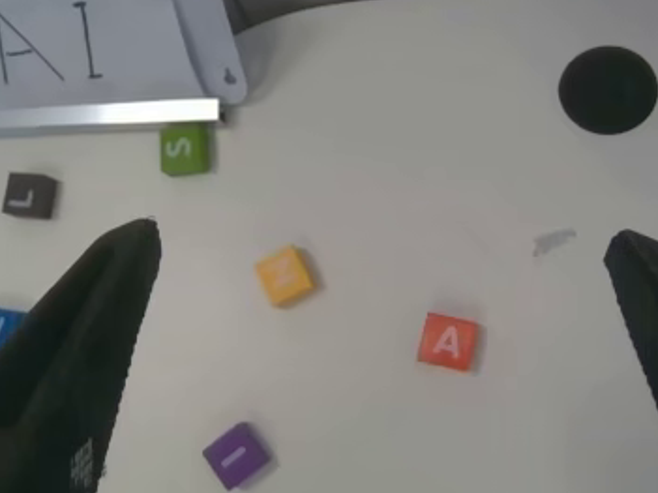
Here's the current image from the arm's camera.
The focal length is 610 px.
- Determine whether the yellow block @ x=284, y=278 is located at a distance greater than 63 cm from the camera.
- no
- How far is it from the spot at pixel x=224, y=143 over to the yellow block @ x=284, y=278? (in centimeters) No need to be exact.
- approximately 11 cm
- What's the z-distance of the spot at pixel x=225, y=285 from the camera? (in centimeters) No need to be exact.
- approximately 41 cm
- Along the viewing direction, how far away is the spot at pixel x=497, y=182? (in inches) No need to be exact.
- approximately 15 in
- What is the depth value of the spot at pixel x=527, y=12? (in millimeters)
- approximately 404 mm
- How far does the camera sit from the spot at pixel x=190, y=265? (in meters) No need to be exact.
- approximately 0.41 m
